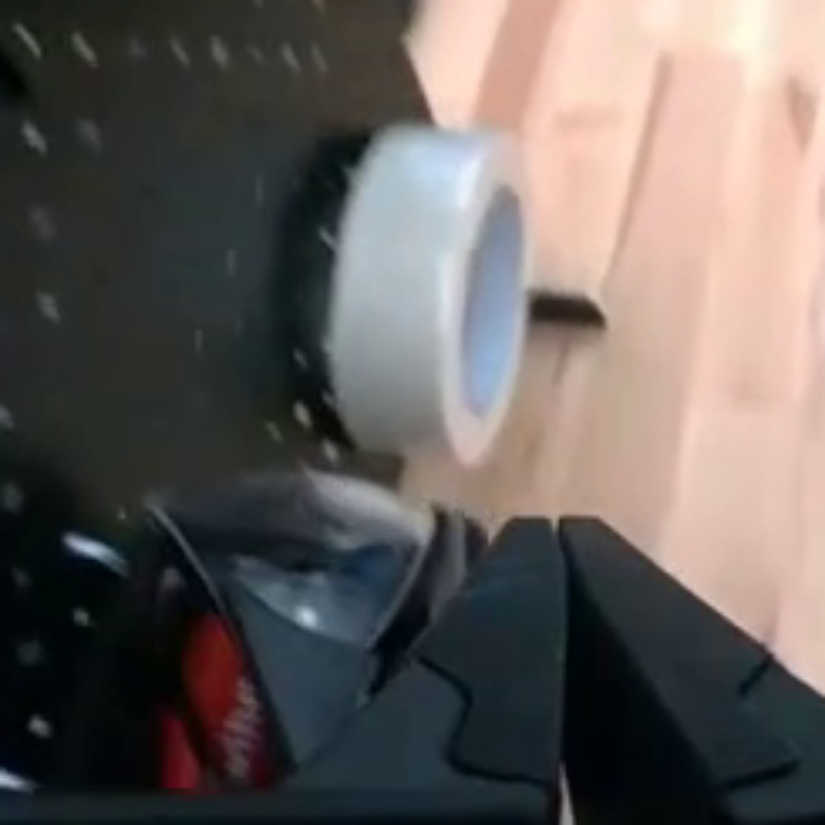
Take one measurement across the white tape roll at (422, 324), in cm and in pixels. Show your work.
Physical span ≈ 10.2 cm
Edges: (409, 452), (449, 132)
Span in the image = sqrt((449 - 409)^2 + (452 - 132)^2) = 322 px
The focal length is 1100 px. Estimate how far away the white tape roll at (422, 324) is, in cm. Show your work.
Depth = focal length * physical span / span in the image = 1100 * 10.2 / 322 = 34.8 cm
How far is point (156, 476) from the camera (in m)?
0.27
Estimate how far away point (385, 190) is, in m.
0.33
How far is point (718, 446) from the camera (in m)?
0.43
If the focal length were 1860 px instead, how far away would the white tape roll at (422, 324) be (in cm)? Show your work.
Depth = focal length * physical span / span in the image = 1860 * 10.2 / 322 = 58.9 cm
